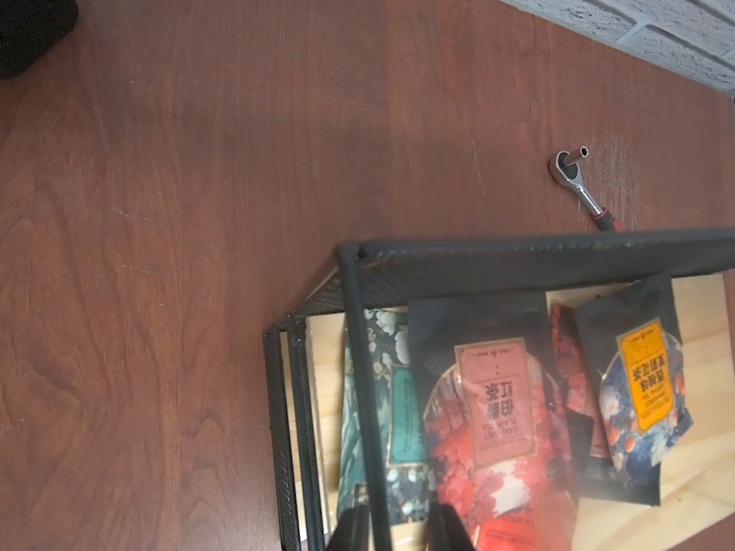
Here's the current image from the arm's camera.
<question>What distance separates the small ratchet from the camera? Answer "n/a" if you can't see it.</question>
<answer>42.1 cm.</answer>
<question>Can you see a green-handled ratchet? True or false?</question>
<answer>False.</answer>
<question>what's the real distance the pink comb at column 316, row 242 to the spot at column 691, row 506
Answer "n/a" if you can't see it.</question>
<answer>n/a</answer>
